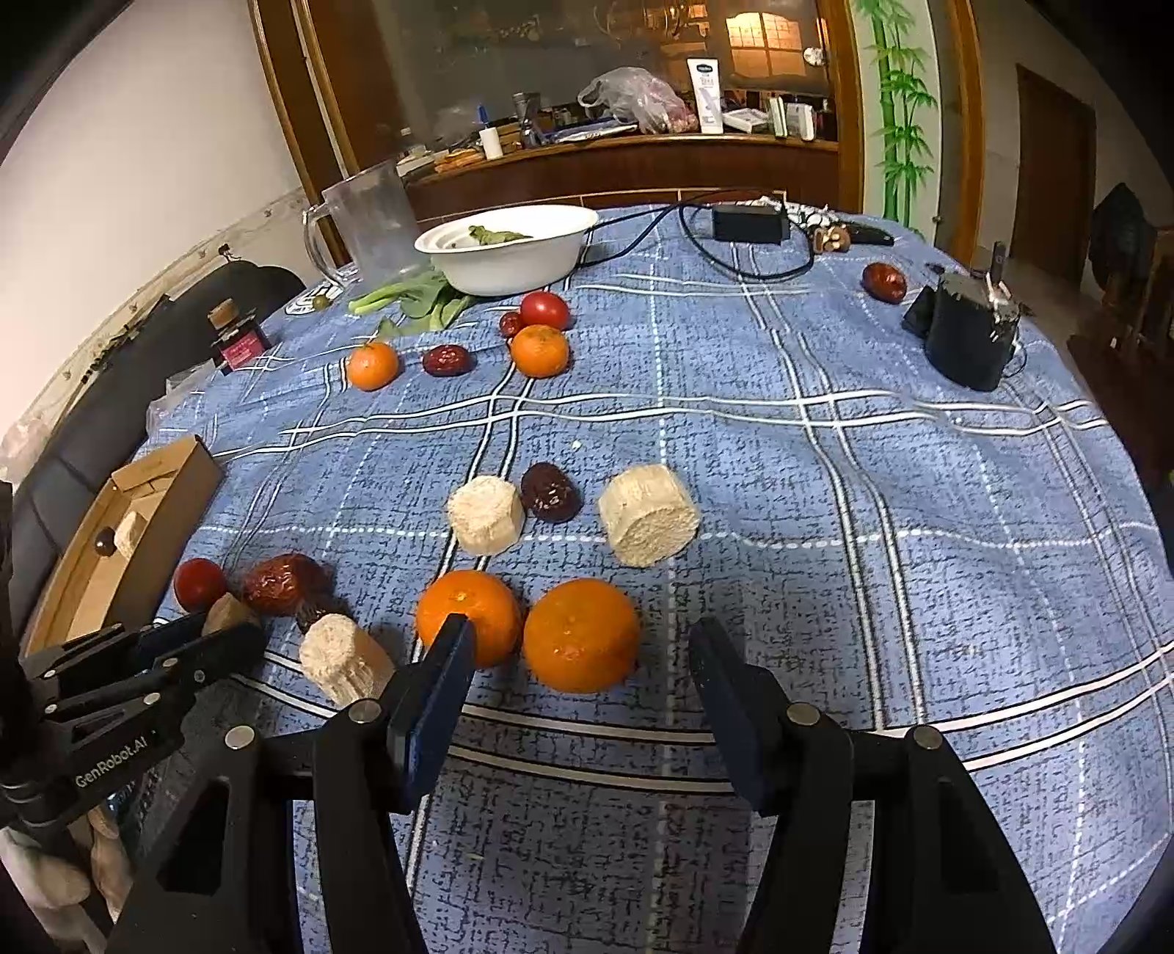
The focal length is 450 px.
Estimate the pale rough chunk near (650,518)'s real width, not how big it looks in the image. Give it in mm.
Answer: 29 mm
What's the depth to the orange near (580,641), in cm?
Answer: 11.6 cm
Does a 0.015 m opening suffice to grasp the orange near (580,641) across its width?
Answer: no
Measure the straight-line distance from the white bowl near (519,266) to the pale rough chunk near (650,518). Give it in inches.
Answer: 9.8 in
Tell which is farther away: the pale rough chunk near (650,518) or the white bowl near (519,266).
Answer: the white bowl
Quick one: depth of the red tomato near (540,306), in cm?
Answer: 26.3 cm
